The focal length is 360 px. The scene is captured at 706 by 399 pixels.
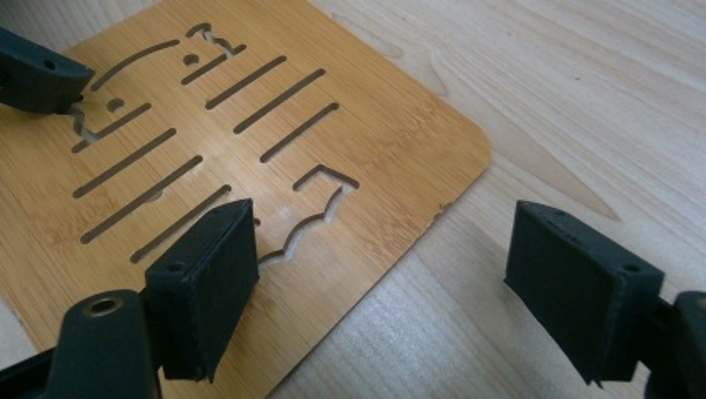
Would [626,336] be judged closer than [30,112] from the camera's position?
Yes

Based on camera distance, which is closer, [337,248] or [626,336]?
[626,336]

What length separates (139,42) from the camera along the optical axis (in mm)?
140

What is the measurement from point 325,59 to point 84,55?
0.301 ft

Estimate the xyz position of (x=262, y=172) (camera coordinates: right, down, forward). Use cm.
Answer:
(-3.0, -0.9, 12.0)

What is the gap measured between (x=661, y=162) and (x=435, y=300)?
0.330ft

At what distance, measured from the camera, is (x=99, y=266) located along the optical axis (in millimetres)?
105

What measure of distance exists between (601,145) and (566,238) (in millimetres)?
83

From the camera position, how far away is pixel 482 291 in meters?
0.107

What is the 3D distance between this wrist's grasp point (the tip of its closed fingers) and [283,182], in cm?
3.4

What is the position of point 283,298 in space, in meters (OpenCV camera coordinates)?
(-0.019, 0.028, 0.103)

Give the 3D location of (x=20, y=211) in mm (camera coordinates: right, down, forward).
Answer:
(-102, 4, 110)

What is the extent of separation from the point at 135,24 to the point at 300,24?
6.7cm

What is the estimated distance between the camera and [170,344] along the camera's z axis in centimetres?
6.2

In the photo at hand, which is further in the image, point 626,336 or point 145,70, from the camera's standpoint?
point 145,70

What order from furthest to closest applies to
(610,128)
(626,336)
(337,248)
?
(610,128), (337,248), (626,336)

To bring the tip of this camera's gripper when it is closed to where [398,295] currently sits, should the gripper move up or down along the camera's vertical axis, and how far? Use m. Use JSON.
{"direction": "down", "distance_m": 0.021}

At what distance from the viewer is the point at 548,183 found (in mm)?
124

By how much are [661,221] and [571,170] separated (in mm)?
32

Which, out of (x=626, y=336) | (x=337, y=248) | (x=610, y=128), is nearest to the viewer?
(x=626, y=336)

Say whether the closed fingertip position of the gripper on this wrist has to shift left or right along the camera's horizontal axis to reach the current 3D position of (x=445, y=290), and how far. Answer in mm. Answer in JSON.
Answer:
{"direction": "right", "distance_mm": 19}

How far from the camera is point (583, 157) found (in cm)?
12.9

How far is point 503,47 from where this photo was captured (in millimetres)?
150

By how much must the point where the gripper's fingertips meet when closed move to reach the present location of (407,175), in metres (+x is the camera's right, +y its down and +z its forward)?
(0.010, -0.014, 0.008)

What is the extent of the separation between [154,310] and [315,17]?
0.131 m

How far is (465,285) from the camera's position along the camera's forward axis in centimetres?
10.7

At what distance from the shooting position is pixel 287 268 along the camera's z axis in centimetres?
10.7
